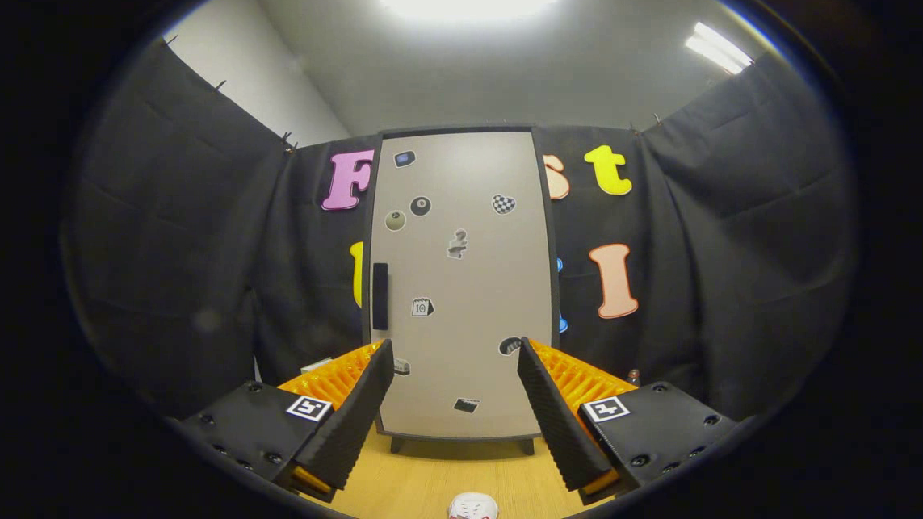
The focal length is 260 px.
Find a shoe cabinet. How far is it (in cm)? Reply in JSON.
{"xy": [461, 285], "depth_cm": 47.6}
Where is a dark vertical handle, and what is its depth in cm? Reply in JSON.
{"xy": [380, 296], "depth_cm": 46.8}
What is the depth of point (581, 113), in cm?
195.9
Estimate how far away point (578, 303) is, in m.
0.928
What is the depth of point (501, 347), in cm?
44.6
